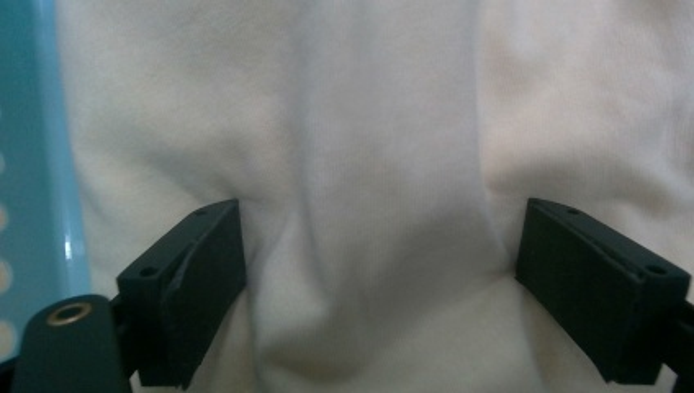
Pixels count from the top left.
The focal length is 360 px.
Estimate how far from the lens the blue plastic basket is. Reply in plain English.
I'd say 0.099 m.
